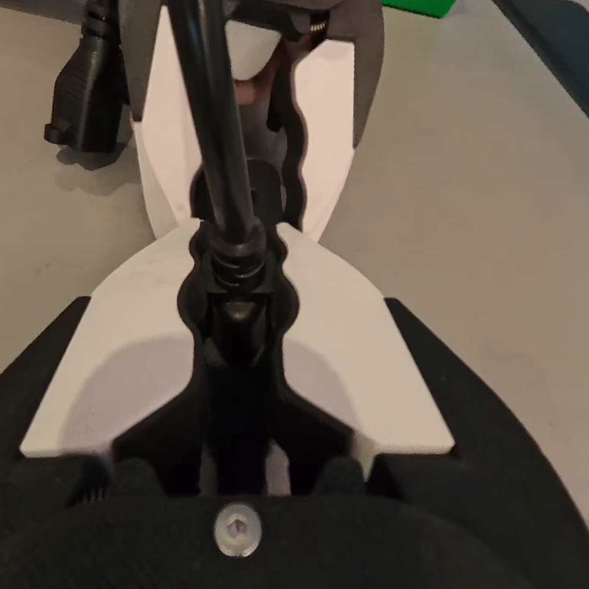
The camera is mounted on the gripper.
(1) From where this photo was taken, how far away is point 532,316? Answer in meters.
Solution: Maybe 0.224 meters.
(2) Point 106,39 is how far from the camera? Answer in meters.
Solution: The depth is 0.149 meters.
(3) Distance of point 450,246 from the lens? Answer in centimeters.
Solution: 23.0 centimeters from the camera.
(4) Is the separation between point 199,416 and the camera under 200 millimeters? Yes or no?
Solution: yes
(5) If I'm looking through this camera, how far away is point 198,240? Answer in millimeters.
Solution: Somewhere near 115 millimeters.
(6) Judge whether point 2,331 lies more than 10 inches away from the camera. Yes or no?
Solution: no
